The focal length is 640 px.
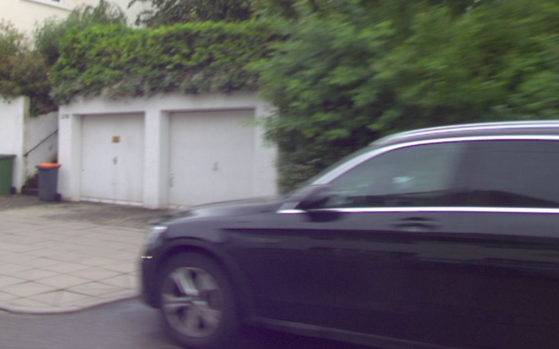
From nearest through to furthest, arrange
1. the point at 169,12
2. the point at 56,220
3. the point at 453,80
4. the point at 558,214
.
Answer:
1. the point at 558,214
2. the point at 453,80
3. the point at 56,220
4. the point at 169,12

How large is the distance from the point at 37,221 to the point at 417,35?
6968 mm

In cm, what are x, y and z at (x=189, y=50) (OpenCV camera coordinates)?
(-192, -258, 1351)

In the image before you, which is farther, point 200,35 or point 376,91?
point 200,35

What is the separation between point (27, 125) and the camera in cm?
1632

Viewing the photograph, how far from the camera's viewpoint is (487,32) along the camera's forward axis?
824cm

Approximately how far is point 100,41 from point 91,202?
382cm

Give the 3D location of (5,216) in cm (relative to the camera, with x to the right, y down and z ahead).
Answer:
(-526, 82, 1165)

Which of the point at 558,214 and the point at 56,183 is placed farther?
the point at 56,183

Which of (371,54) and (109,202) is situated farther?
(109,202)

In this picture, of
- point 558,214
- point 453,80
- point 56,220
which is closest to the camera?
point 558,214

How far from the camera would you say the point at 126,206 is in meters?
13.6

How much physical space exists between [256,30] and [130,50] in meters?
3.41

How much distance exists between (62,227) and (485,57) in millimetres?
6848

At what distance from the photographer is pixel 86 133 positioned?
607 inches

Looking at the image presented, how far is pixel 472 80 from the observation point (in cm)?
751

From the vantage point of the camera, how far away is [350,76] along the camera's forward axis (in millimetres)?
8010

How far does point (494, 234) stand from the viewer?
12.2ft

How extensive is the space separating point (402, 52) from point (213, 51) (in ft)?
19.9

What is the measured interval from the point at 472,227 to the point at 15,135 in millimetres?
14999

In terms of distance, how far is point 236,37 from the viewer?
42.7ft

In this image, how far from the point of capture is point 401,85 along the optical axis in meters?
8.32

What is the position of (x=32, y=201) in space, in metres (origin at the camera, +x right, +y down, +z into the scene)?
(-5.86, 0.66, 14.51)
